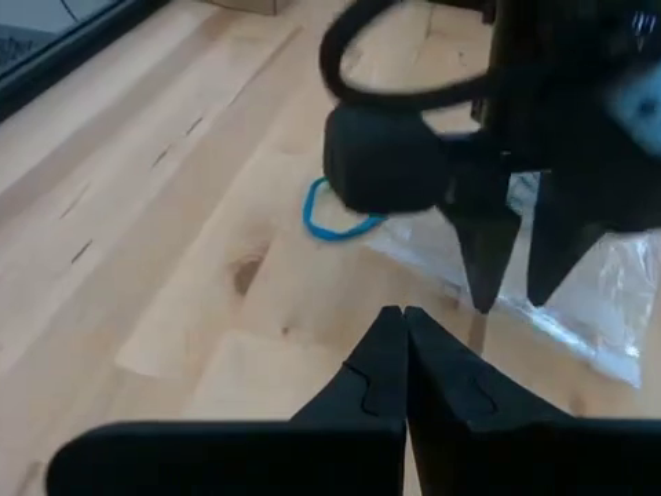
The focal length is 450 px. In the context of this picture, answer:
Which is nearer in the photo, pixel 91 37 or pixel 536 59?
pixel 536 59

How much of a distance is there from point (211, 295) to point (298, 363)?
0.06m

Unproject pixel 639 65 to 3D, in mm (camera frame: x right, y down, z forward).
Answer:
(107, -63, 146)

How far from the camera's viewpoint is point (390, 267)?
26.3 centimetres

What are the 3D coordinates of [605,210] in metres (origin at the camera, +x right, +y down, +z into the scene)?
(0.092, -0.013, 0.143)

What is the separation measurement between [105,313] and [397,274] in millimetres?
158

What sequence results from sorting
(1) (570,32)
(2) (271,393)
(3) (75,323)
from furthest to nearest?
(3) (75,323) → (2) (271,393) → (1) (570,32)

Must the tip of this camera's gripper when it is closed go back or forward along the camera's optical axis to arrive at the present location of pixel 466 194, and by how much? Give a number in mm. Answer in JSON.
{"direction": "forward", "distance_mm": 71}

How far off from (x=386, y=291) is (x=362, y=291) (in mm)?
13

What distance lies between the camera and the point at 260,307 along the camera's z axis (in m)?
0.24

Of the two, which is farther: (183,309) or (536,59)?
(183,309)

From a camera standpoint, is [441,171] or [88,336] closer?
[441,171]

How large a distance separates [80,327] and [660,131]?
257 millimetres

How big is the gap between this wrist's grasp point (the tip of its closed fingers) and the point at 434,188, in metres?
0.07

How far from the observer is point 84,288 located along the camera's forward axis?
247 millimetres

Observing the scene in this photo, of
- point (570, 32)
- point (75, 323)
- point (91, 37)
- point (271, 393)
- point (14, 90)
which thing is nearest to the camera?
point (570, 32)

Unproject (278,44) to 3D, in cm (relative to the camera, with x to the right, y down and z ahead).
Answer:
(-4.9, -19.5, 43.2)

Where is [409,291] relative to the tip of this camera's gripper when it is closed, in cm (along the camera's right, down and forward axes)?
(2.8, 0.5, 14.4)

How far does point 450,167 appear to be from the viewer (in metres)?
0.17

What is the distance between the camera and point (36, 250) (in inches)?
10.33

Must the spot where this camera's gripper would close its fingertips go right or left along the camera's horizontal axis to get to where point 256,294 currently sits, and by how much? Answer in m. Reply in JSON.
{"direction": "left", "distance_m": 0.057}

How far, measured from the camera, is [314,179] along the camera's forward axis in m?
0.31

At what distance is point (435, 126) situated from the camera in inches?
14.09

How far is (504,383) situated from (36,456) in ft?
0.68

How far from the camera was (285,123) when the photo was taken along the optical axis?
1.151ft

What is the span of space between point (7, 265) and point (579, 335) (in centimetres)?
31.7

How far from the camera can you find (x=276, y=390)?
21.3 cm
